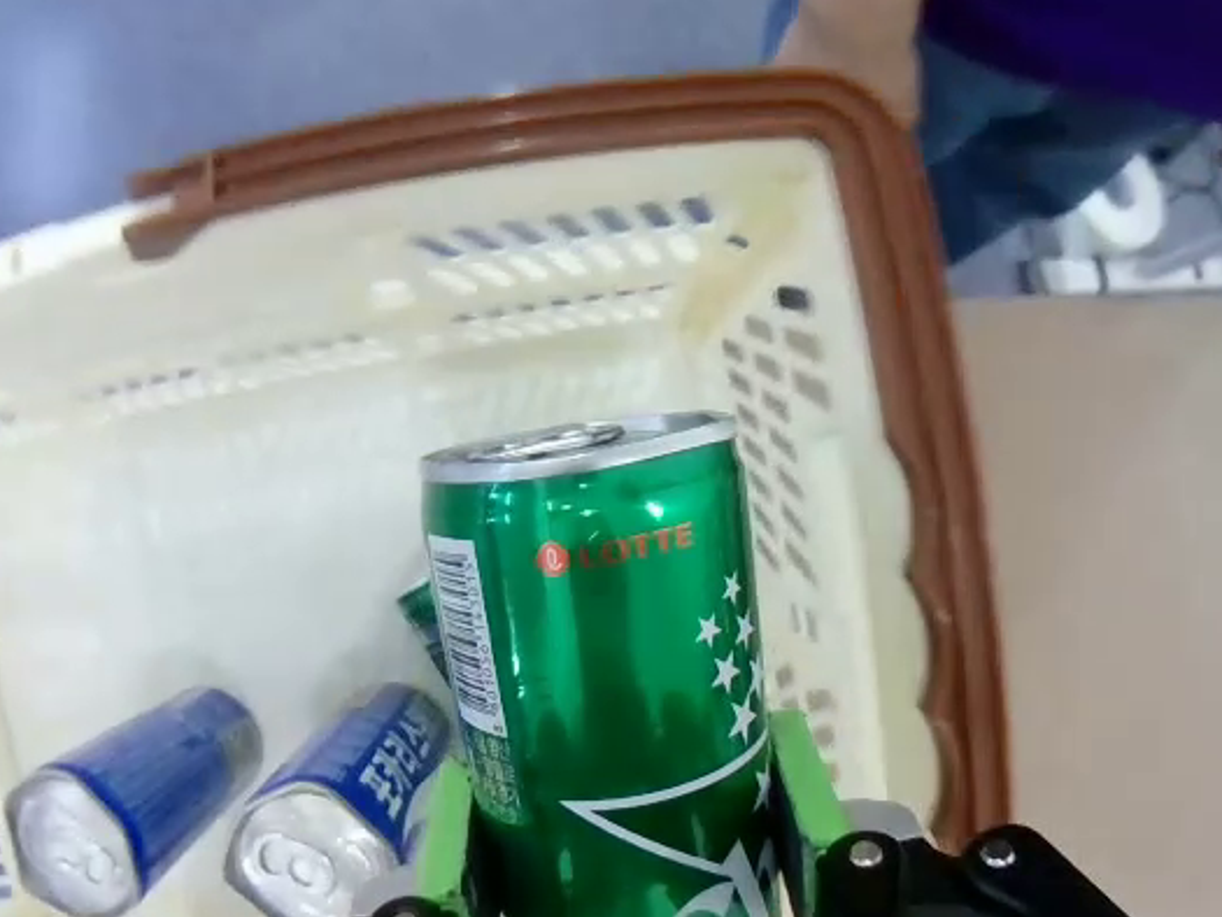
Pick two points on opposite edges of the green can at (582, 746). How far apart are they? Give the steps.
Real span ≈ 4.4 cm
Endpoints: (465, 759), (766, 727)
Span in pixels = √((766 - 465)² + (759 - 727)²) = 303 px
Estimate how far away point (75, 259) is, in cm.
15.0
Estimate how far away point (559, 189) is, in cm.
17.3
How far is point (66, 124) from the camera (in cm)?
119.3
